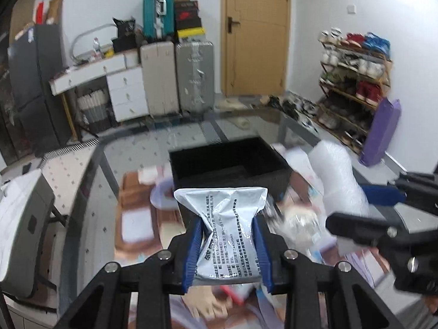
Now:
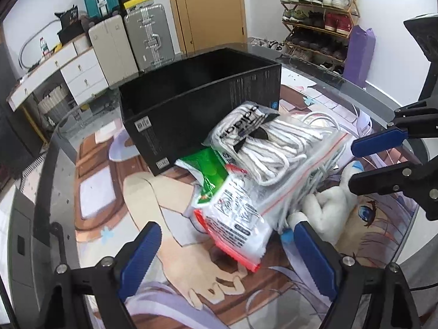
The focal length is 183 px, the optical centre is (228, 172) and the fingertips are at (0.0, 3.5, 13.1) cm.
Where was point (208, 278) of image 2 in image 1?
[207, 302]
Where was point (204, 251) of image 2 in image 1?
[209, 286]
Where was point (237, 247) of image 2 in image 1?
[230, 289]
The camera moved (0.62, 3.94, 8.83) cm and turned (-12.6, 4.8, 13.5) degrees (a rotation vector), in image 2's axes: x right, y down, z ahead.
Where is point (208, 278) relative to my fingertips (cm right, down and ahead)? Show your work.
Match in image 1: (207, 302)
Lens distortion: too large to triangulate
Depth by eye ≈ 11.9 cm
Right of the camera ≈ -1.5 cm
Down from the camera ≈ 7.8 cm
From the fingertips = (right, down, depth) − fingertips = (-1.5, 7.8, 11.9) − (0.0, 3.5, 13.1) = (-1.5, 4.3, -1.2) cm
Between the fingers? no
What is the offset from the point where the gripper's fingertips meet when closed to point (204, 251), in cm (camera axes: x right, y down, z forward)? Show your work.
Match in image 1: (209, 286)
Lens distortion: too large to triangulate
Depth by eye ≈ 13.2 cm
Right of the camera ≈ -1.8 cm
Down from the camera ≈ 6.1 cm
From the fingertips = (right, down, depth) − fingertips = (-1.8, 6.1, 13.2) − (0.0, 3.5, 13.1) = (-1.8, 2.6, 0.1) cm
Between the fingers? no
